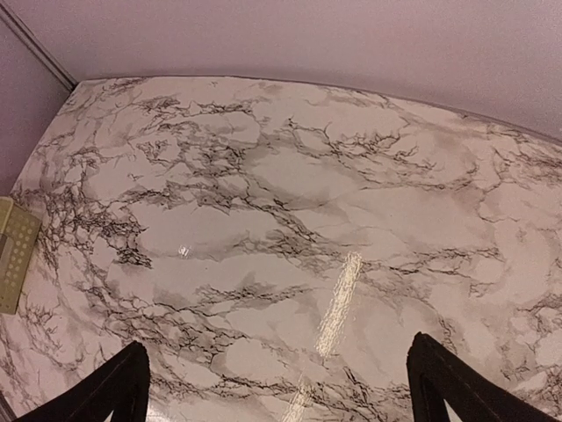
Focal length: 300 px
Operator: Which one is less deep in the scene, point (224, 410) or point (303, 103)?
Options: point (224, 410) | point (303, 103)
Robot: point (224, 410)
Operator: Which one is less deep in the scene, point (36, 185) or point (47, 129)?
Options: point (47, 129) | point (36, 185)
Robot: point (36, 185)
Operator: Which one is less deep in the scene, point (328, 329) or point (147, 142)?
Options: point (147, 142) | point (328, 329)
Robot: point (328, 329)
Operator: Less than 14 cm between the lens and point (233, 405)?
Options: Yes | No
Robot: No
